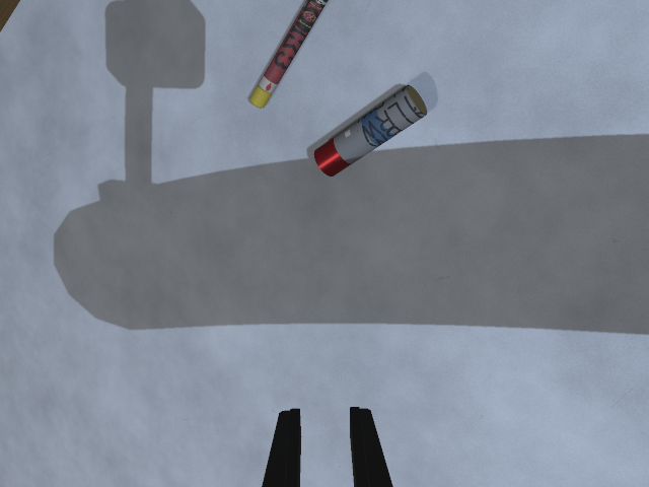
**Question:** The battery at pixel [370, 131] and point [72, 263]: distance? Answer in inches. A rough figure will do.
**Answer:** 12

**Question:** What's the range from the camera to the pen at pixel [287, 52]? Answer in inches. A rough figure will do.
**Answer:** 13

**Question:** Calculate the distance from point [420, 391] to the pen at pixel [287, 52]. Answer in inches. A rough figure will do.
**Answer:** 8

